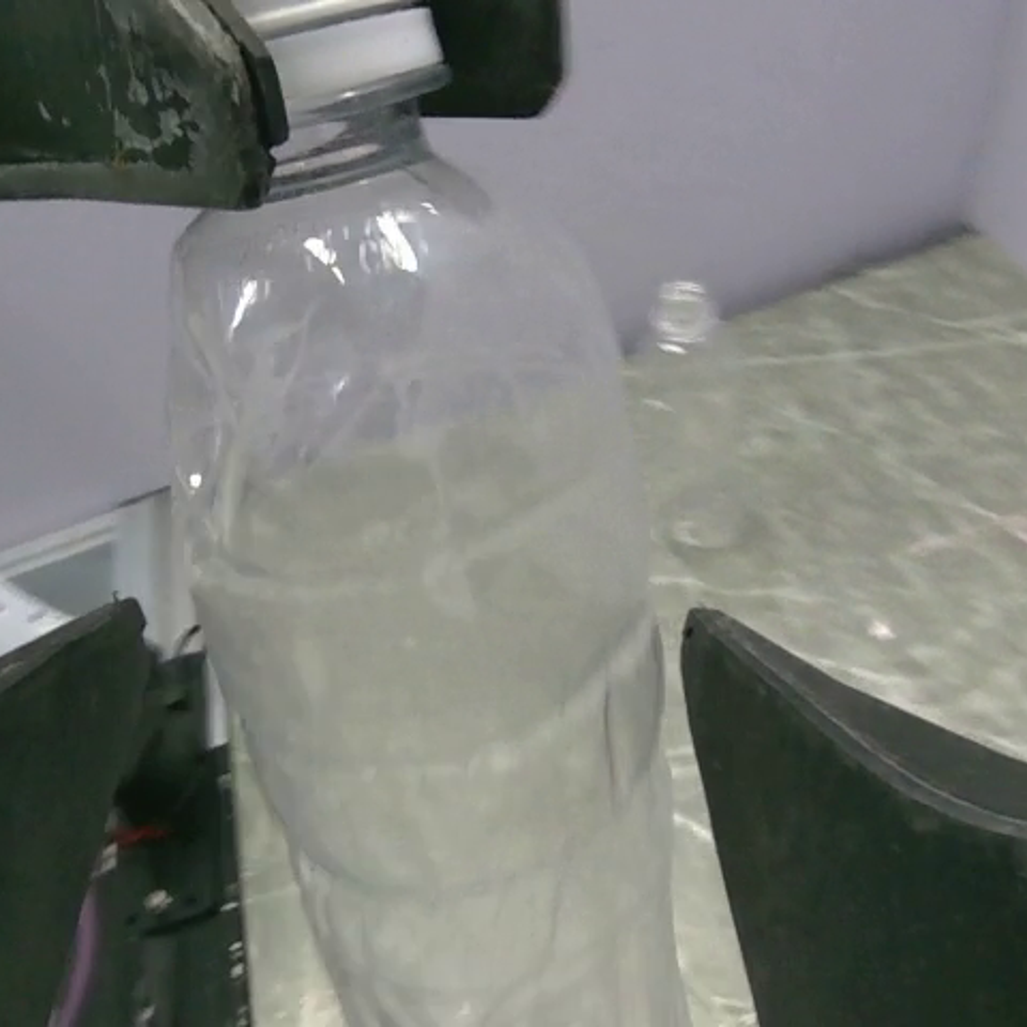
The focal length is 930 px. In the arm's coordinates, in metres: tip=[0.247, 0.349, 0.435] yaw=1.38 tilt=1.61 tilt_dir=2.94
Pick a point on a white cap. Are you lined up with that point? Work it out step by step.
White cap: at (373, 48)
Spot straight below the gripper: (409, 625)
Offset right in the image ≈ 0.021 m (measured parallel to the ground, though from here the point appears left of the landing spot)
Offset up in the image ≈ 0.005 m
Image right, in the arm's axes = (cos(yaw), sin(yaw)) = (cos(1.38), sin(1.38)) = (0.190, 0.982)
Image up, in the arm's axes = (-sin(yaw), cos(yaw)) = (-0.982, 0.190)
Move = offset right * image right + offset up * image up = 0.021 * (0.190, 0.982) + 0.005 * (-0.982, 0.190) = (-0.001, 0.022) m
Goal = tip + move = (0.247, 0.349) + (-0.001, 0.022) = (0.246, 0.371) m
Distance to move = sqrt((-0.001)^2 + 0.022^2) = 0.022 m
Lined up (within 0.02 m)? 0.022 >= 0.02, so no
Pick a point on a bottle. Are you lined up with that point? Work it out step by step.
Bottle: at (411, 514)
Spot straight below the gripper: (409, 625)
Offset right in the image ≈ 0.013 m
Offset up in the image ≈ -0.017 m (measured parallel to the ground, though from here the point appears above the landing spot)
Image right, in the arm's axes = (cos(yaw), sin(yaw)) = (cos(1.38), sin(1.38)) = (0.190, 0.982)
Image up, in the arm's axes = (-sin(yaw), cos(yaw)) = (-0.982, 0.190)
Move = offset right * image right + offset up * image up = 0.013 * (0.190, 0.982) + (-0.017) * (-0.982, 0.190) = (0.019, 0.010) m
Goal = tip + move = (0.247, 0.349) + (0.019, 0.010) = (0.266, 0.359) m
Distance to move = sqrt(0.019^2 + 0.010^2) = 0.021 m
Lined up (within 0.02 m)? 0.021 >= 0.02, so no
